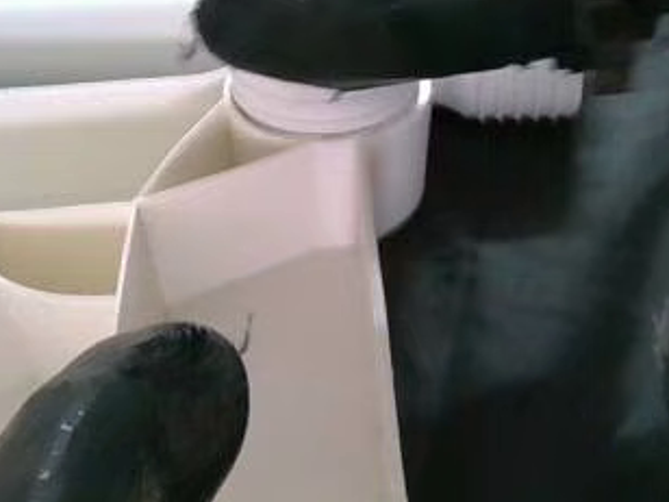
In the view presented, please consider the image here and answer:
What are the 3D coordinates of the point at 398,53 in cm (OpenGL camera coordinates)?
(1.3, 3.9, -17.6)

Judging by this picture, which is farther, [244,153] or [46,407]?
[244,153]

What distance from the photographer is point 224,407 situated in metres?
0.09

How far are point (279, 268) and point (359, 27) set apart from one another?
7.4 centimetres

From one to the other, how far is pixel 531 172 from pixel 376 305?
10.9 centimetres

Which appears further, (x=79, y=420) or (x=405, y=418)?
(x=405, y=418)

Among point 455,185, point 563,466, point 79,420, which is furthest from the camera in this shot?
point 455,185

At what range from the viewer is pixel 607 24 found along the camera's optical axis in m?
0.17

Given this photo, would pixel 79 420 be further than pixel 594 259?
No

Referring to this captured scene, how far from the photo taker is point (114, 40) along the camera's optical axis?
0.28 meters

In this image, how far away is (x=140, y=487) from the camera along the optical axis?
7.1 cm

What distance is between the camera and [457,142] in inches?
11.64

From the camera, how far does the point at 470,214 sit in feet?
0.88

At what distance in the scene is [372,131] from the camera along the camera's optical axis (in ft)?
0.74

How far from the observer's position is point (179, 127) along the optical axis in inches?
9.84

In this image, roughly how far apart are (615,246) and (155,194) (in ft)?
0.43

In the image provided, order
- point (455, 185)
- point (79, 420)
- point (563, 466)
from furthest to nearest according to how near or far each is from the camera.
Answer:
point (455, 185)
point (563, 466)
point (79, 420)

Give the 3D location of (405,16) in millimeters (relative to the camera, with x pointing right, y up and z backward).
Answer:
(14, 44, -170)

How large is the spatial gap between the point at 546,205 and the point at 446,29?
0.362 feet

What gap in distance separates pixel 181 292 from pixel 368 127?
0.06 m

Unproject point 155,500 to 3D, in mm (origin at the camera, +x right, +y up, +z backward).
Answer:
(-15, -21, -75)

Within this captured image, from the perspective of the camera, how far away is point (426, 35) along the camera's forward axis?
17.2 centimetres

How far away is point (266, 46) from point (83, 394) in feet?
0.40
